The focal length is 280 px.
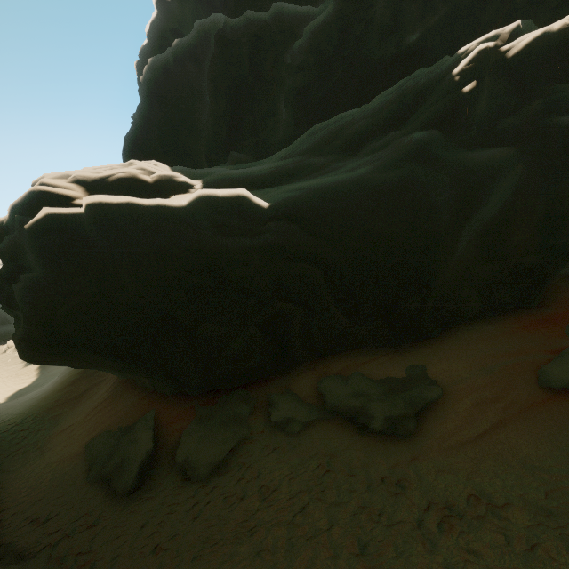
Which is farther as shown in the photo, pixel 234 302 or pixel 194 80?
pixel 194 80

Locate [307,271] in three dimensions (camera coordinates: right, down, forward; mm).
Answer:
(769, -437, 9648)

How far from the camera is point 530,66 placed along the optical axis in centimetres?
958

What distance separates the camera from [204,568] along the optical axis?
6082 mm

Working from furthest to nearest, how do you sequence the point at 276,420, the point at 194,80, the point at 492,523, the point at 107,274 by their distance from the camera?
the point at 194,80 > the point at 276,420 > the point at 107,274 > the point at 492,523

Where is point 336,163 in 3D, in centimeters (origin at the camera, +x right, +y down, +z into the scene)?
(196, -457, 1072)

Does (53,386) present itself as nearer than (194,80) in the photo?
Yes

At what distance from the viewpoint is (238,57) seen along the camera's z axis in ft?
73.0

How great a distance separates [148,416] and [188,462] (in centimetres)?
282

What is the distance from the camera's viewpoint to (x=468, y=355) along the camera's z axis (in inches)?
338

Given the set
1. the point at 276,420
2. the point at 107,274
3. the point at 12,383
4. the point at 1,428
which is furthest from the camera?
the point at 12,383

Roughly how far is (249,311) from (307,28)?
71.1 ft

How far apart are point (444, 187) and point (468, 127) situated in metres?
3.64

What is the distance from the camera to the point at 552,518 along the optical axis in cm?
538

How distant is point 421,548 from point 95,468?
9959mm

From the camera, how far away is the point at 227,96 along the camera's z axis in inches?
890

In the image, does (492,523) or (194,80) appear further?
(194,80)

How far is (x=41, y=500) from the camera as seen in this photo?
365 inches

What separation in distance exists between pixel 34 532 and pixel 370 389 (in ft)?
34.6

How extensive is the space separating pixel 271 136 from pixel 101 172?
59.3ft

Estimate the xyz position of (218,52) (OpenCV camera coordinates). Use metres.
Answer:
(-5.17, -18.06, 22.19)

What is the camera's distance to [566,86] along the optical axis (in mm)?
8875

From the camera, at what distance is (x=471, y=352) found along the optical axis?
860 centimetres
